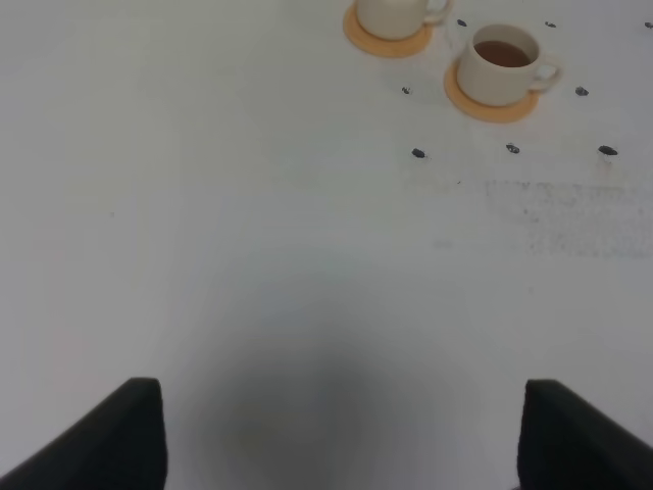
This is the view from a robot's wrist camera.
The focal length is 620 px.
- the spot at <465, 33>/the spot at <594, 375> farther from lens: the spot at <465, 33>
- the spot at <436, 214> depth value: 39.4 cm
- shallower of the spot at <586, 157> and the spot at <402, 435>: the spot at <402, 435>
- the spot at <651, 63> distance to camera: 50.2 cm
